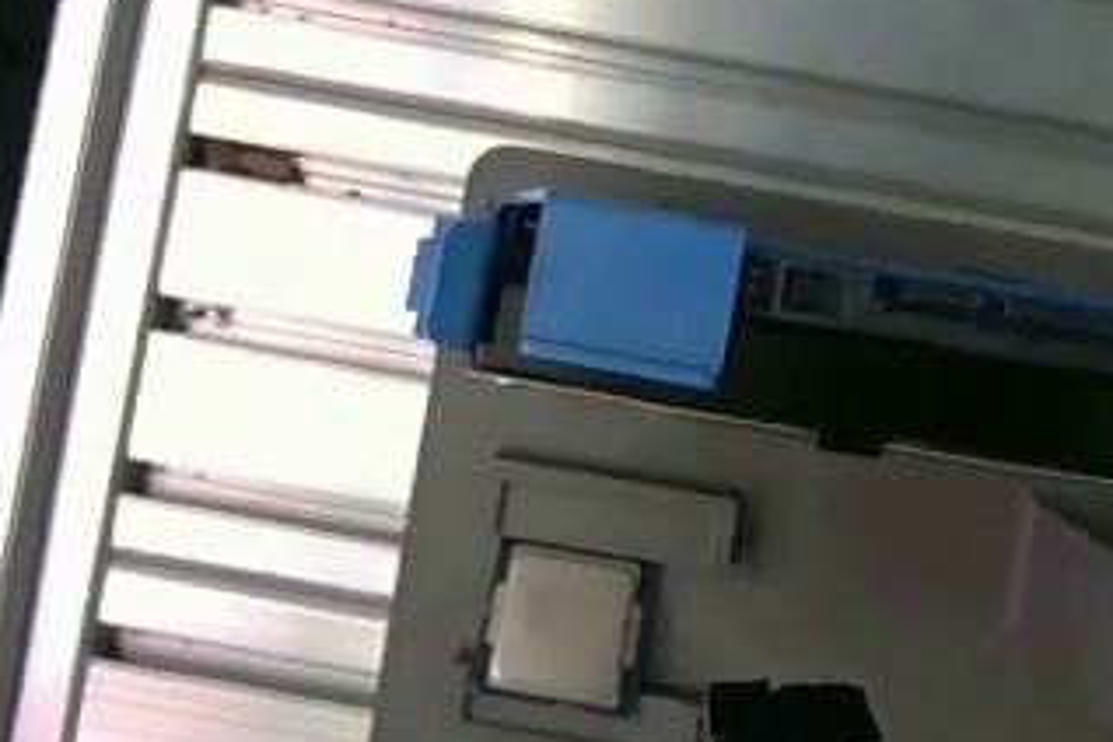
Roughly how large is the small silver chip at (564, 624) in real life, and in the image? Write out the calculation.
Actual size ≈ 3.1 cm
Endpoints: (552, 697), (576, 555)
Apparent size = √((576 - 552)² + (697 - 555)²) = 144 px
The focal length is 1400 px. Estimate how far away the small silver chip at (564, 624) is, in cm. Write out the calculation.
Distance = focal length · actual size / apparent size = 1400 · 3.1 / 144 = 30.1 cm
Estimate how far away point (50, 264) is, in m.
0.335
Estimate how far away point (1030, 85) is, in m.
0.338
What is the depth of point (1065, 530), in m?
0.320
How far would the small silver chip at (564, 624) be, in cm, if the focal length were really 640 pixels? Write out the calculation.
Distance = focal length · actual size / apparent size = 640 · 3.1 / 144 = 13.8 cm
